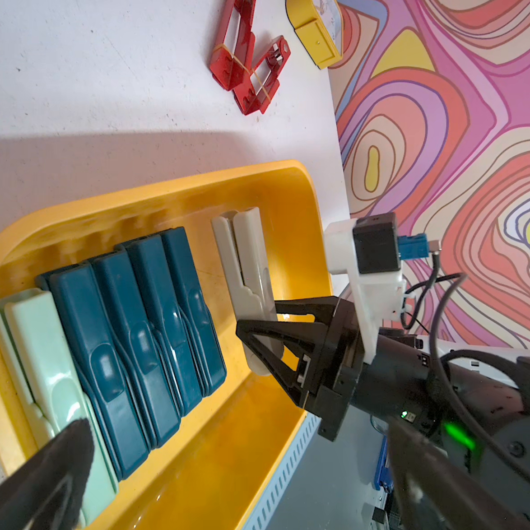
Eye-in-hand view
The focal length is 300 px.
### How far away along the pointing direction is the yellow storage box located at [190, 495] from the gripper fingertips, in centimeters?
8.0 centimeters.

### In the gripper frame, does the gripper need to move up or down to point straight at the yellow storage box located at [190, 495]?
Down.

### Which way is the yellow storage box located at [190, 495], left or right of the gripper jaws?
Left.

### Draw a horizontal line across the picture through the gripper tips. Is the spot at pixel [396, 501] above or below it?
Below.

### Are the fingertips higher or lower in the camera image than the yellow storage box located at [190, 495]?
Higher.

